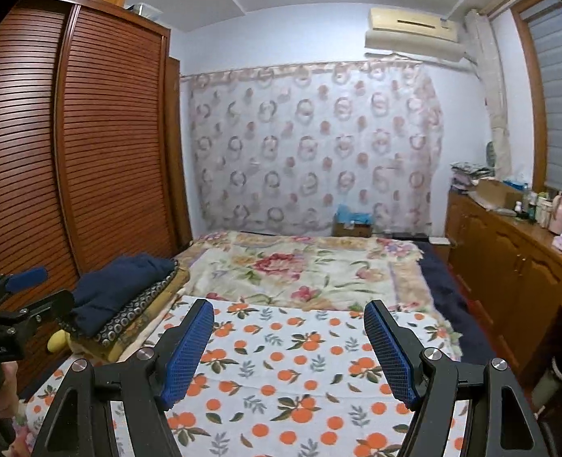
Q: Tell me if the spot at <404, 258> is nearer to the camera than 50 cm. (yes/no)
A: No
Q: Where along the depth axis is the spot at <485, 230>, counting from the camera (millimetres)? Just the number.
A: 1266
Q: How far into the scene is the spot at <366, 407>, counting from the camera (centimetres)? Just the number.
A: 25.2
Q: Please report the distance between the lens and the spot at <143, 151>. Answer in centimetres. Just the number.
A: 113.8
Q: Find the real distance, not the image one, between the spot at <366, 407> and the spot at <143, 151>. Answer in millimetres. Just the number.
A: 1366
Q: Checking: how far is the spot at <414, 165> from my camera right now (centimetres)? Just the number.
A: 183.4
